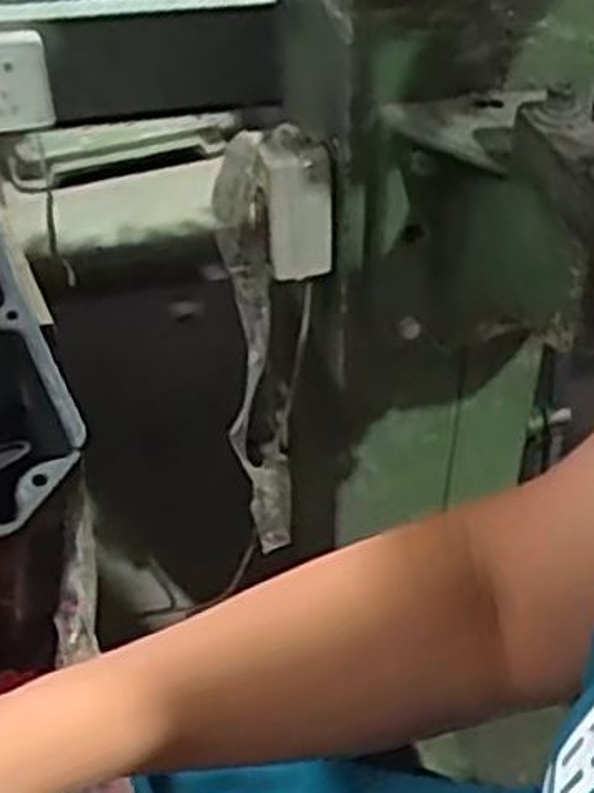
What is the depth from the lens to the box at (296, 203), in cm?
79.4
